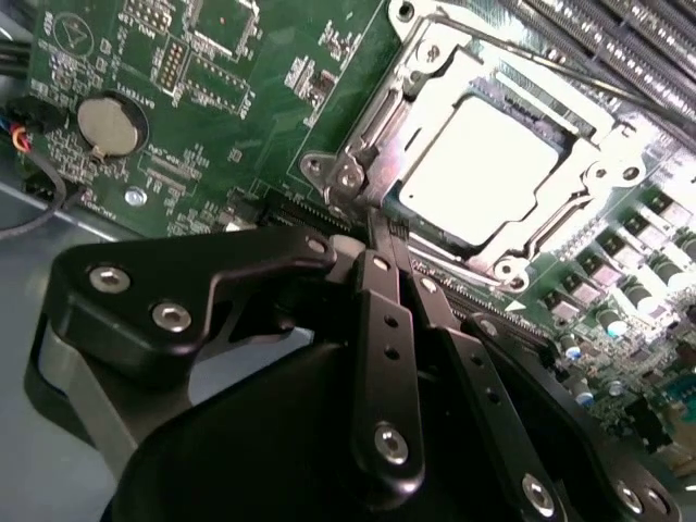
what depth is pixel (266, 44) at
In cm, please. Pixel (266, 44) sits about 13.2 cm away.
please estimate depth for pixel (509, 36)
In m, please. I'd estimate 0.126 m.
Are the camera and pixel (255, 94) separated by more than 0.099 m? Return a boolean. true
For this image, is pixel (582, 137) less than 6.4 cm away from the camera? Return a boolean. false
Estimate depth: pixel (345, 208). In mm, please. The camera is 157 mm from pixel (345, 208).
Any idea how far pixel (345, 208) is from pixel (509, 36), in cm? Close to 7.4 cm.
